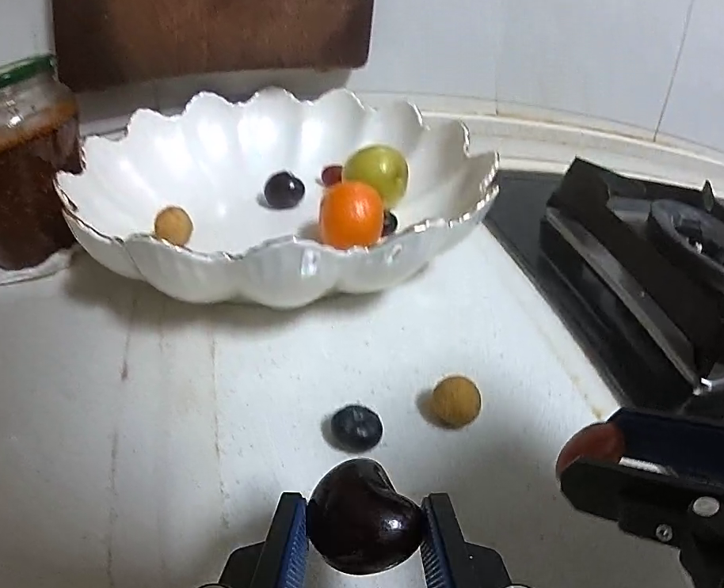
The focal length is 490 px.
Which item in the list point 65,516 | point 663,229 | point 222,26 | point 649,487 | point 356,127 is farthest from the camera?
point 356,127

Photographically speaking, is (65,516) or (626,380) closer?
(65,516)

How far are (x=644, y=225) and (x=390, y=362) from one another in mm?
254

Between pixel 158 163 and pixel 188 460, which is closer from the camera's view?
pixel 188 460

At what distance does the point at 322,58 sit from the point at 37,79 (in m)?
0.23

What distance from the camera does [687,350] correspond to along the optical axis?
255 mm

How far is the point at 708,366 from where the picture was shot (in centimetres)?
23.6

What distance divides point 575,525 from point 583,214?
240mm

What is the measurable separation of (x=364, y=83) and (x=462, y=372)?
322 millimetres

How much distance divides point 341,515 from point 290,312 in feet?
0.59

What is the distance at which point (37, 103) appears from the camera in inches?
10.03

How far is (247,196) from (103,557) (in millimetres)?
282

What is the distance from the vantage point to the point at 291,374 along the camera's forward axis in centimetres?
23.7

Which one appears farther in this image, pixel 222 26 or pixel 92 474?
pixel 222 26

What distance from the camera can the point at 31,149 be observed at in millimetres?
256

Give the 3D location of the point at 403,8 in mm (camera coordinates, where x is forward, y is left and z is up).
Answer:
(405, -38, 274)

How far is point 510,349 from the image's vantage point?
0.26 m

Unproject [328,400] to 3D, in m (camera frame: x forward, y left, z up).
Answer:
(0.225, 0.016, -0.050)

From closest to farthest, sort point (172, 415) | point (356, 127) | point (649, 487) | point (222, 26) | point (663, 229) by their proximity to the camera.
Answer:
point (649, 487) → point (172, 415) → point (663, 229) → point (222, 26) → point (356, 127)

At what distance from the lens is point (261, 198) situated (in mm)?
366

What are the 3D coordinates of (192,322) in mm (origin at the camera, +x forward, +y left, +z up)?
(262, 95, -14)

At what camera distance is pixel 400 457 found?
0.20 meters

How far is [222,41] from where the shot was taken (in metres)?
0.36
